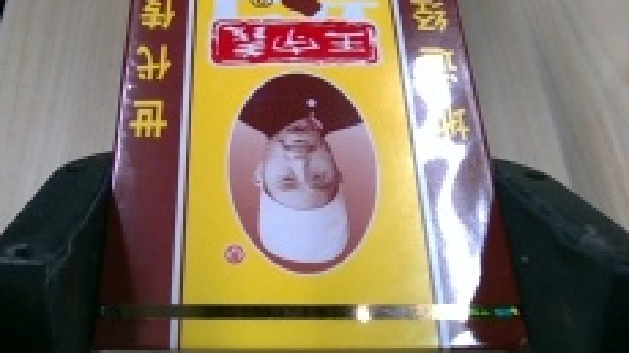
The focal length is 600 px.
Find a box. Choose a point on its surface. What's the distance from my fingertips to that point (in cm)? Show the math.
Where the fingertips would meet: pixel (283, 196), depth ≈ 11.2 cm
Box: pixel (307, 233), depth ≈ 7.9 cm
Forward = object depth - fingertip depth = 7.9 - 11.2 = -3.3 cm
Right of the fingertips ≈ 0.1 cm
Down from the fingertips ≈ 0.3 cm
Distance = √(forward² + right² + down²) = √((-3.3)² + 0.1² + 0.3²) = 3.3 cm
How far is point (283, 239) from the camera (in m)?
0.079
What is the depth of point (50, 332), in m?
0.064
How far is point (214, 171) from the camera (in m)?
0.083
